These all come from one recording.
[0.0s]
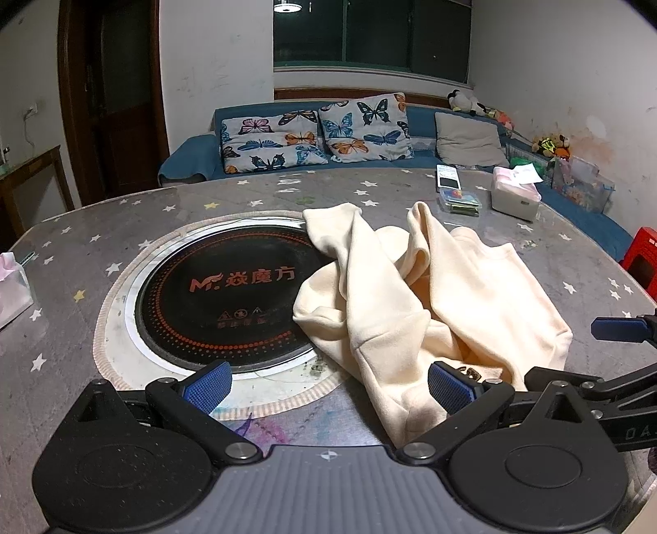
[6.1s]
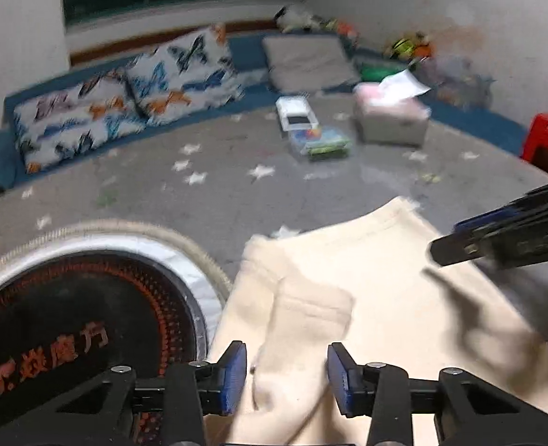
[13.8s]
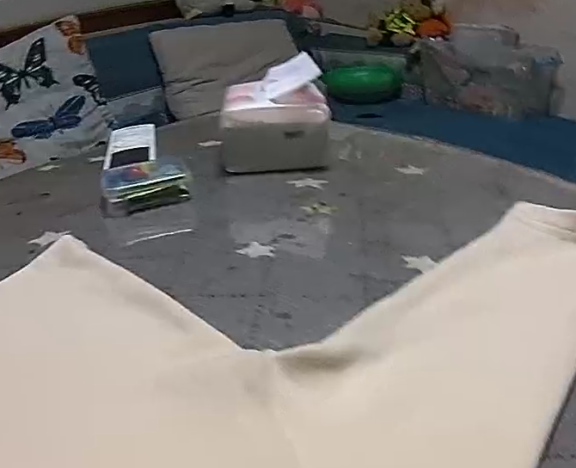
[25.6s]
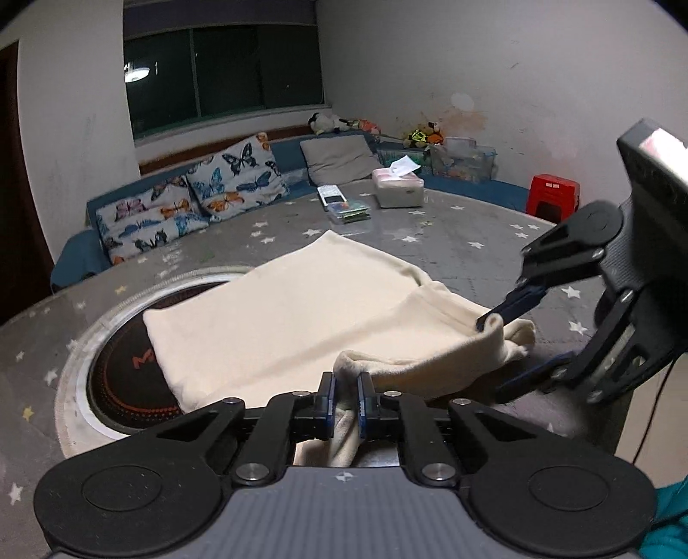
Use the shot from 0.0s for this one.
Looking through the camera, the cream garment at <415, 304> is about 20.6 cm away.
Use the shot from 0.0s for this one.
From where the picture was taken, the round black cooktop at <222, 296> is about 28.8 cm away.
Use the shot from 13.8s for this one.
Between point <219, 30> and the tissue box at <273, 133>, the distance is 200.9 cm.
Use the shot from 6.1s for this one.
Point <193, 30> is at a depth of 221.3 cm.
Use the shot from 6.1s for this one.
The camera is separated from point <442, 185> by 34.7 cm.
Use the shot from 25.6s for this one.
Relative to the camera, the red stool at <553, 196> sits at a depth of 148.8 cm.
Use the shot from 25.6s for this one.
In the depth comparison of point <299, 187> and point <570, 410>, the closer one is point <570, 410>.
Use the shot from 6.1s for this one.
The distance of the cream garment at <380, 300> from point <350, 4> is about 291.2 cm.
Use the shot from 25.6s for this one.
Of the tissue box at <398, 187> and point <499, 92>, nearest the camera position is the tissue box at <398, 187>.
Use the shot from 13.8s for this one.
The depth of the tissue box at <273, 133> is 51.2 cm.
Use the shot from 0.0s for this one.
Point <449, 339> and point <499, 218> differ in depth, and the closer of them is point <449, 339>.
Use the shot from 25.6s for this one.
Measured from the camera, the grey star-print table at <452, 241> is 43.4 cm away.
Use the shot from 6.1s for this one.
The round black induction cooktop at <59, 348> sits 19.5 cm from the camera.
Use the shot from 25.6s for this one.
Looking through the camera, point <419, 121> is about 230.9 cm away.
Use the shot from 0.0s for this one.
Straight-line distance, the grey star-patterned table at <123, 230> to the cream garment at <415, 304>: 44.6 cm.
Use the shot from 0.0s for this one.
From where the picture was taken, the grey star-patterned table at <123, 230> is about 39.9 cm away.
